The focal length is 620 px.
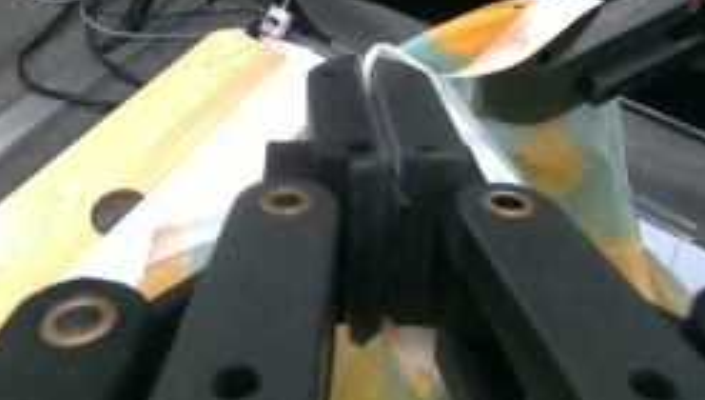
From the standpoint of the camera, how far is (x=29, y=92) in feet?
4.450

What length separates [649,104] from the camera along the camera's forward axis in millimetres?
1698

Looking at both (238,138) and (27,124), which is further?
(27,124)

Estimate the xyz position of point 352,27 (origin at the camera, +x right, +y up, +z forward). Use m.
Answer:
(-0.001, 0.467, 1.656)

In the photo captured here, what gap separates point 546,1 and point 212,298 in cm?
10.8

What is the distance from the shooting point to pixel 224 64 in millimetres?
630

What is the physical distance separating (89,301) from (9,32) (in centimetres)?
166.9

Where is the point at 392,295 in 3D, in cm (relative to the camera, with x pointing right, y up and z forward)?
(0.6, -1.4, 9.5)

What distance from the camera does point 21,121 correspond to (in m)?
1.300

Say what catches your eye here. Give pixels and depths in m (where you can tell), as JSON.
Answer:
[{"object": "wooden board", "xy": [1, 267], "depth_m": 0.461}, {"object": "bag", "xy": [555, 155]}]

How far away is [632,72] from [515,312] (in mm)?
90

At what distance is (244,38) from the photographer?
2.162ft

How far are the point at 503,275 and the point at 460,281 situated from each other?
0.013m

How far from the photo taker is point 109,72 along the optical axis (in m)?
1.428

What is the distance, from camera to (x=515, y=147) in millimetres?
147

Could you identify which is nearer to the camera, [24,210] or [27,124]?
[24,210]

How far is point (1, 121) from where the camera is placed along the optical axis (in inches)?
50.82

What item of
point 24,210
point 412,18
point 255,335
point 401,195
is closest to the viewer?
point 255,335
